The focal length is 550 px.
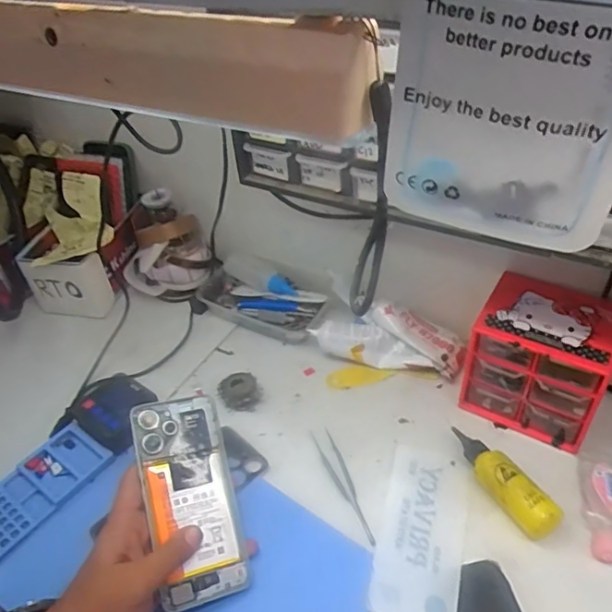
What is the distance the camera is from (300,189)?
0.51m

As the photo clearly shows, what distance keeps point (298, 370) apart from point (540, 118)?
50.7 cm

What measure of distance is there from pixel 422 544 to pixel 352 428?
142mm

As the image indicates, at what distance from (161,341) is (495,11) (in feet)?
2.05

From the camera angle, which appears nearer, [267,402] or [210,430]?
[210,430]

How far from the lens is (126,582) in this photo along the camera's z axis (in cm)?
40.5

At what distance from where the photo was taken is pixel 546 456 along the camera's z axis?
54.4cm

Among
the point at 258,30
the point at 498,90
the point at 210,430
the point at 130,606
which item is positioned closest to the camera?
the point at 498,90

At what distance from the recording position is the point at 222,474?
19.49 inches

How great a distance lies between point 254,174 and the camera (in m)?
0.53

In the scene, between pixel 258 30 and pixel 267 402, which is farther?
pixel 267 402

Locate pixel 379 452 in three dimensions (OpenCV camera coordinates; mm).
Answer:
(75, 150, 563)

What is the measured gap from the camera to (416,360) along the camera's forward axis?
632 millimetres

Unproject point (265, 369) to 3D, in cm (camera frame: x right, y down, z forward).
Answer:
(-4.9, 7.7, 66.6)

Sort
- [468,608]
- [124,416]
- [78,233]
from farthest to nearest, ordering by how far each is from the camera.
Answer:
1. [78,233]
2. [124,416]
3. [468,608]

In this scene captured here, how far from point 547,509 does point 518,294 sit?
0.660ft

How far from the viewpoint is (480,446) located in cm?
53.2

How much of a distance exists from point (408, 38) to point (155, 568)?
39.6 centimetres

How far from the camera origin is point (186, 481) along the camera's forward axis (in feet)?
1.58

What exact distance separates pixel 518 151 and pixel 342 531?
40.0 cm

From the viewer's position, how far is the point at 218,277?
0.77 meters

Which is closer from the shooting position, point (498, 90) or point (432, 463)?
point (498, 90)

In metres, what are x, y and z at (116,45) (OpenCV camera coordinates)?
(-0.090, -0.124, 0.266)
